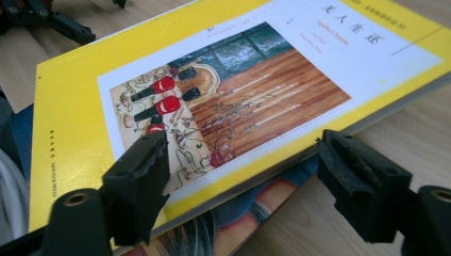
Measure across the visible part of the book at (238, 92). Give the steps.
True size ~ 22.9 cm
Endpoints: (32, 176), (425, 18)
Size in the image = sqrt((425 - 32)**2 + (176 - 18)**2) = 424 px
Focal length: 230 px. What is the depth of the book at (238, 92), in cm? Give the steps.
Distance = focal length * true size / size in the image = 230 * 22.9 / 424 = 12.4 cm
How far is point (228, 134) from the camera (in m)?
0.113
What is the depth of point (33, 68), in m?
0.266
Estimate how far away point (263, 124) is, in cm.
11.3
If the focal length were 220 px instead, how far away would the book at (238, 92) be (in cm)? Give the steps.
Distance = focal length * true size / size in the image = 220 * 22.9 / 424 = 11.9 cm
